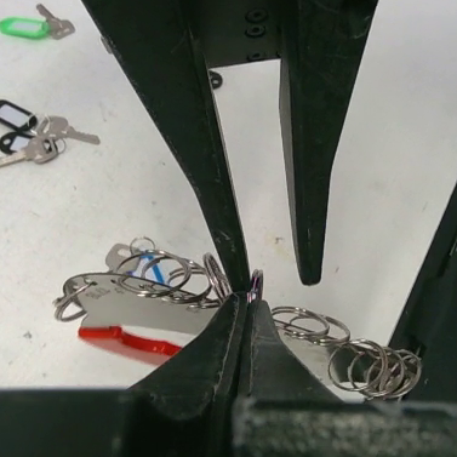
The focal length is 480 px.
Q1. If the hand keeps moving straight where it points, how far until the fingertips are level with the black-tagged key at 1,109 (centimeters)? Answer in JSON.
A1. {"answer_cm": 26.4}

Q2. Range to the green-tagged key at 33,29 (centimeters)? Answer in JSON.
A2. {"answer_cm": 44.1}

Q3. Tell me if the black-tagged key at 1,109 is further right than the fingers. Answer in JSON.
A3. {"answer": false}

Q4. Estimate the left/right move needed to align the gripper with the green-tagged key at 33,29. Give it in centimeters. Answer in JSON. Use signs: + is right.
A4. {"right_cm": -21.6}

